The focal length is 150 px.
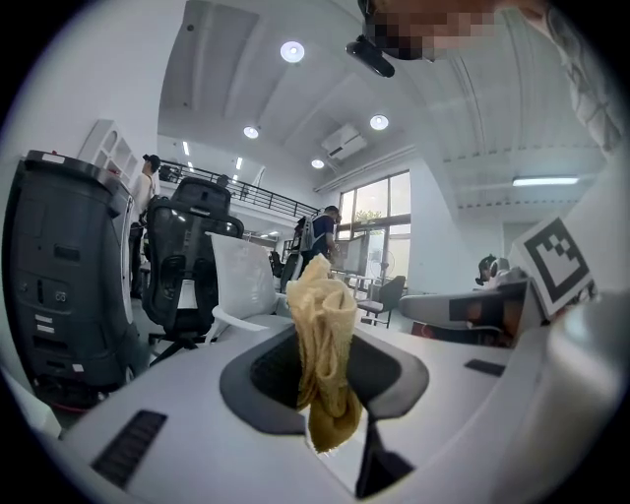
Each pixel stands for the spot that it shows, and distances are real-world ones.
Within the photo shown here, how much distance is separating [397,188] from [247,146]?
204.53 inches

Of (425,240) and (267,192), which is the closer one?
(425,240)

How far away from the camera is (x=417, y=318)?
118 mm

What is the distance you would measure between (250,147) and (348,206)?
4.22m

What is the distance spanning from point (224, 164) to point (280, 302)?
556.2 centimetres

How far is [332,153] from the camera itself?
4242 mm

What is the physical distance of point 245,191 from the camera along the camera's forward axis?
15.824 feet

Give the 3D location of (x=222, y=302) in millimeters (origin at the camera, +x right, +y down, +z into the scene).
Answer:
(-382, 212, 528)

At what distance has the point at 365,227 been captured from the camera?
4897 millimetres

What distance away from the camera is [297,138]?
4431mm

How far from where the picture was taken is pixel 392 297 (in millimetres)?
1415

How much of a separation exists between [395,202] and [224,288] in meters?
4.84

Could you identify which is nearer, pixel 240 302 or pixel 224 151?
pixel 240 302

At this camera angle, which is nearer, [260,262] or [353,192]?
[260,262]

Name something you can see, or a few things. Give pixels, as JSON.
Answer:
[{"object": "cloth", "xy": [324, 335]}]

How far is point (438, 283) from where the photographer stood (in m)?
2.87

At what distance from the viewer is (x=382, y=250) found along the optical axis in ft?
14.18

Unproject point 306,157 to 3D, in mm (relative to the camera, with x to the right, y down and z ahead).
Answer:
(-412, -3628, 5259)
